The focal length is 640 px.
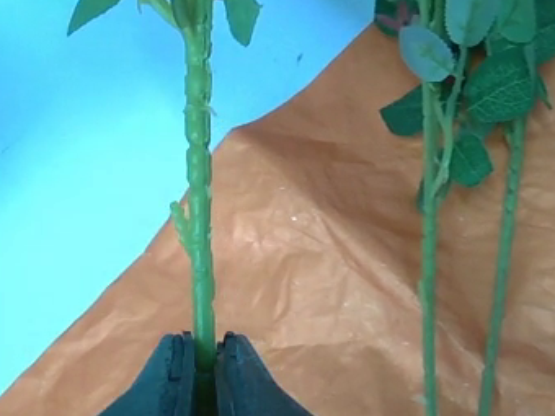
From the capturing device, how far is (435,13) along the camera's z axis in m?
0.31

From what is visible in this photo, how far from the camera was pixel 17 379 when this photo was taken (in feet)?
1.11

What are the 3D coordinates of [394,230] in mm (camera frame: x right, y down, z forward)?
(52, 11, 297)

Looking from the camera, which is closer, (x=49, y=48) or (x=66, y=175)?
(x=66, y=175)

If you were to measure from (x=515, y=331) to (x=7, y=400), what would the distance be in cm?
26.5

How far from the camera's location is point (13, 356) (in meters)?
0.35

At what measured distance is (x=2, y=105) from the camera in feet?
1.40

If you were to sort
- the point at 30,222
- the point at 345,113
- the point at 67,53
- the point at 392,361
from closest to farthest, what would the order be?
1. the point at 392,361
2. the point at 345,113
3. the point at 30,222
4. the point at 67,53

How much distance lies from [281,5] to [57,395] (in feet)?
0.82

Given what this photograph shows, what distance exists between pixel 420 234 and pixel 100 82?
0.739 feet

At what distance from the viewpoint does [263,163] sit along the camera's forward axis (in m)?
0.31

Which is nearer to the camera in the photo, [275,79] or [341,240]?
[341,240]

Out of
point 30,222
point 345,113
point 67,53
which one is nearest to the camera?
point 345,113

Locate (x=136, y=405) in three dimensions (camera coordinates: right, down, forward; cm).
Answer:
(-2.2, 3.0, 9.4)

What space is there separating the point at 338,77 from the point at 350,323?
0.13 m

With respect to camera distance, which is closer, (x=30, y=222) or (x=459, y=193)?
(x=459, y=193)

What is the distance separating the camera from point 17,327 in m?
0.35

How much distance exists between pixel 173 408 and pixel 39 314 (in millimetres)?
289

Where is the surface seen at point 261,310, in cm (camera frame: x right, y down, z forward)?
(-0.8, 5.0, 30.5)

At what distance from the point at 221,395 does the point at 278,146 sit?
0.742 feet

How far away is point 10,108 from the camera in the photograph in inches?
16.61

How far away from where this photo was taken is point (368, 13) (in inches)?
13.96

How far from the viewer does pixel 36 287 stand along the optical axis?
361mm
